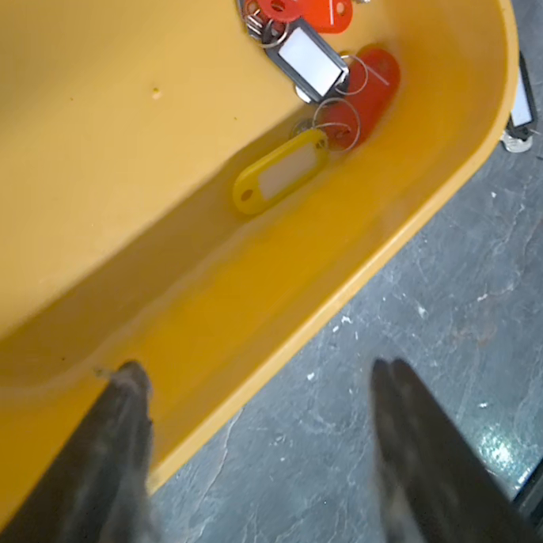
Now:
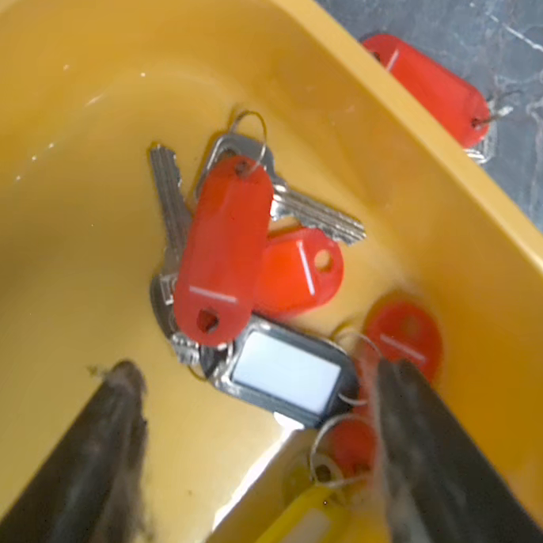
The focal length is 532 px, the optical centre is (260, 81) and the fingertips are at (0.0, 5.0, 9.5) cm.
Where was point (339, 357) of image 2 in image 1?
[342, 65]
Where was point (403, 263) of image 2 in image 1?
[388, 26]
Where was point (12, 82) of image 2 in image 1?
out of view
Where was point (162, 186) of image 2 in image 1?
out of view
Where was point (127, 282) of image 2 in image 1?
out of view
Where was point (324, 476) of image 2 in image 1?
[318, 130]
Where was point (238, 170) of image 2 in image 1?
out of view
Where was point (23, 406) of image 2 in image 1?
[143, 27]
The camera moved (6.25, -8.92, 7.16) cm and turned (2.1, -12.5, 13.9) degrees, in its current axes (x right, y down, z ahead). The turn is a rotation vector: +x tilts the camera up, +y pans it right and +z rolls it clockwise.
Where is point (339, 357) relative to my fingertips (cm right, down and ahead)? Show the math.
Match in image 1: (342, 65)
Lens distortion: small
With the camera's turn undone = (342, 65) rotated by (-2.1, 12.5, -13.9) degrees = (461, 49)
Shift in y = 49 − 357 = -308 px
Pixels from centre = 49 − 81 = -32 px
Depth = (focal length × move down − pixels from centre × move ahead) ÷ shift = (532 × (-8.92) − (-32) × 7.16) ÷ (-308) = (-4745.44 − (-229.12)) ÷ (-308) = -4516.32 ÷ (-308) = 14.7 cm
Right of the camera ≈ 2.2 cm
Down from the camera ≈ 7.1 cm
Offset = (right, down, depth) − fingertips = (2.2, 7.1, 14.7) − (0.0, 5.0, 9.5) = (2.2, 2.1, 5.2) cm
If I closed now, would that point be between the fingertips? no
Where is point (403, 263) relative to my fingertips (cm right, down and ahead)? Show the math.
Match in image 1: (388, 26)
Lens distortion: small
With the camera's turn undone = (388, 26) rotated by (-2.1, 12.5, -13.9) degrees = (501, -4)
Shift in y = -4 − 263 = -267 px
Pixels from centre = -4 − 81 = -85 px
Depth = (focal length × move down − pixels from centre × move ahead) ÷ shift = (532 × (-8.92) − (-85) × 7.16) ÷ (-267) = (-4745.44 − (-608.6)) ÷ (-267) = -4136.84 ÷ (-267) = 15.5 cm
Right of the camera ≈ 4.2 cm
Down from the camera ≈ 5.0 cm
Offset = (right, down, depth) − fingertips = (4.2, 5.0, 15.5) − (0.0, 5.0, 9.5) = (4.2, 0.0, 6.0) cm
If I closed now, would that point be between the fingertips? no
